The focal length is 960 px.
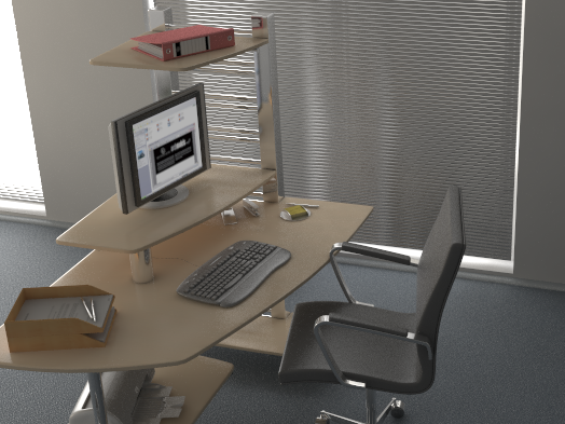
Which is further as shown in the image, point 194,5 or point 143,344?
point 194,5

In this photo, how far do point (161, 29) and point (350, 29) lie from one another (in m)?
1.09

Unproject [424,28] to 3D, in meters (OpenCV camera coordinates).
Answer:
(0.69, -0.90, 4.62)

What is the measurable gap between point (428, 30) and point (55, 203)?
2.53 metres

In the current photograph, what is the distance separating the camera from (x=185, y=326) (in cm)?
336

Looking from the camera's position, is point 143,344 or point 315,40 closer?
point 143,344

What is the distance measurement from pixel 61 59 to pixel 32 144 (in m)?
0.64

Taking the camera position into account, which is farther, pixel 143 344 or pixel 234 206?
pixel 234 206

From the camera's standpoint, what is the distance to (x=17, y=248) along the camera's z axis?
565 centimetres

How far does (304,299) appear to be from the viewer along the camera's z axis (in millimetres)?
4920

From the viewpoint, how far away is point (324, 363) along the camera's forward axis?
3422 millimetres

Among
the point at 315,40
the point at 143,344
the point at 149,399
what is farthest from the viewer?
the point at 315,40

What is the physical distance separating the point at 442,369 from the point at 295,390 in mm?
662

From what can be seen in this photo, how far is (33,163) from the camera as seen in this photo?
19.2 feet

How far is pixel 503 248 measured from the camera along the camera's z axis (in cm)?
495

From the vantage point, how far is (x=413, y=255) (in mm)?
5173

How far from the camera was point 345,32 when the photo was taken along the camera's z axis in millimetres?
4788

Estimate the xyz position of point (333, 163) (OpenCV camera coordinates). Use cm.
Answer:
(28, -26, 512)

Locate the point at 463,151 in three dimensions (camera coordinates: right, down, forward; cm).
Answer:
(92, -31, 481)

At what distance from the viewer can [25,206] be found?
19.9 feet

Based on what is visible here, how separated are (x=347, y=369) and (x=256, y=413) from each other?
0.83 m

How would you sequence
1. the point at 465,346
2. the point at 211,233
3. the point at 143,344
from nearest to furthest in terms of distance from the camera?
the point at 143,344, the point at 211,233, the point at 465,346

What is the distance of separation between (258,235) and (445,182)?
4.50ft
